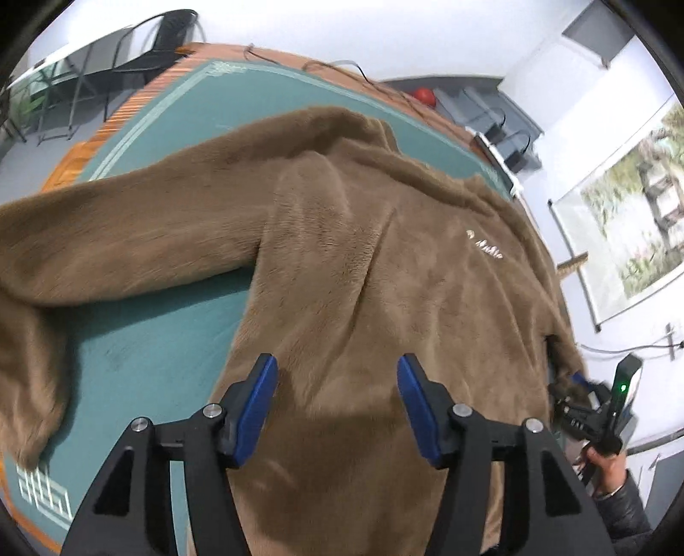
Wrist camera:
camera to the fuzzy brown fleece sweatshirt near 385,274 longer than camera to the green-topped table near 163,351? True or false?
true
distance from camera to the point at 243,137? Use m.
It's 0.193 m away.
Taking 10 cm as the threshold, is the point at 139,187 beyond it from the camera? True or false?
true
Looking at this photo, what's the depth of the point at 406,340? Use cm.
That's 18.1 cm.
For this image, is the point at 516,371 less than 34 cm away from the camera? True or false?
true
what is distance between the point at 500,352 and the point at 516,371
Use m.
Best guess: 0.038 m.
